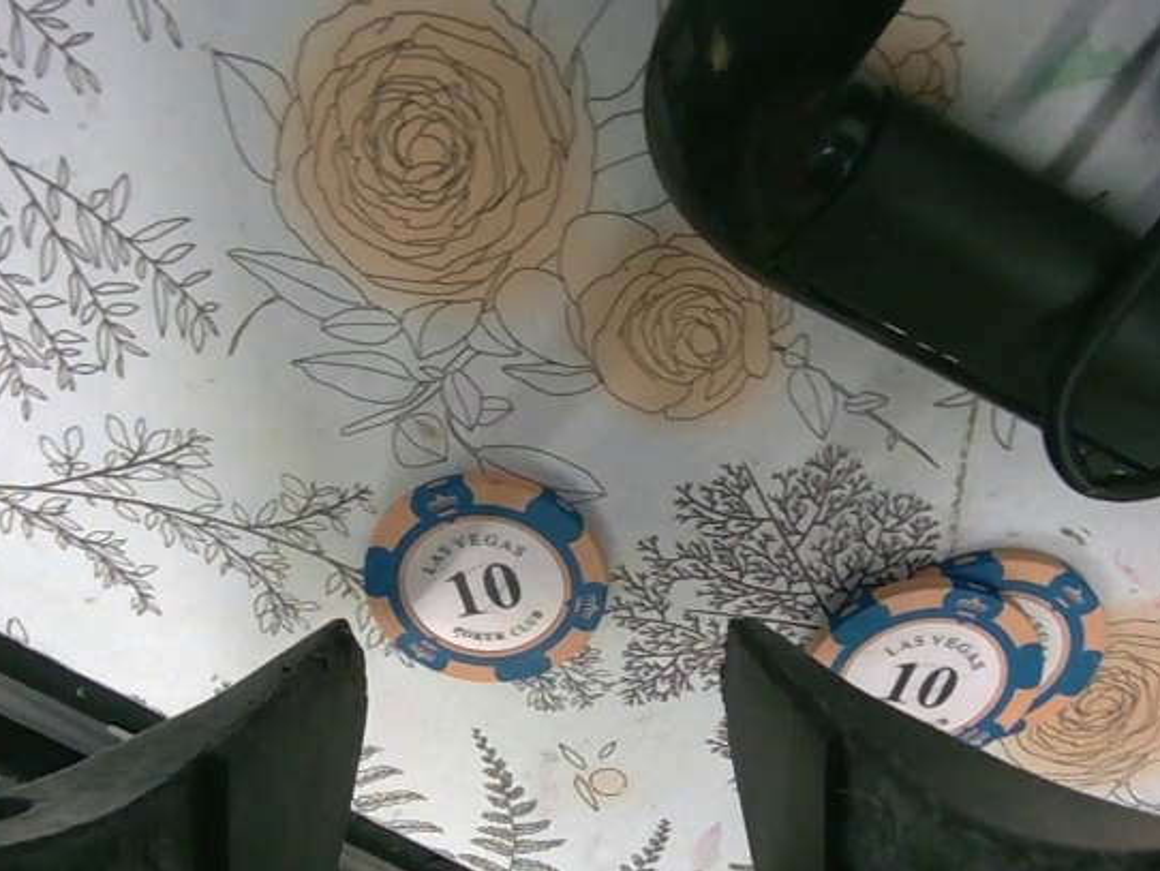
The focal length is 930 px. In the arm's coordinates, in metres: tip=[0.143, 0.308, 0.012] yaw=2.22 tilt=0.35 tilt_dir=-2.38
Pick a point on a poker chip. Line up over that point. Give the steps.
Poker chip: pixel (484, 572)
Going straight down, the gripper lands at: (545, 612)
Offset right in the picture ~ -0.010 m
Offset up in the picture ~ 0.008 m
Picture right, in the arm's axes = (cos(yaw), sin(yaw)) = (cos(2.22), sin(2.22)) = (-0.605, 0.797)
Picture up, in the arm's axes = (-sin(yaw), cos(yaw)) = (-0.797, -0.605)
Move = offset right * picture right + offset up * picture up = -0.010 * (-0.605, 0.797) + 0.008 * (-0.797, -0.605) = (0.000, -0.013) m
Goal = tip + move = (0.143, 0.308) + (0.000, -0.013) = (0.143, 0.295) m
Length of the move = sqrt(0.000**2 + (-0.013)**2) = 0.013 m
Already lined up (within 0.02 m)? 0.013 < 0.02, so yes
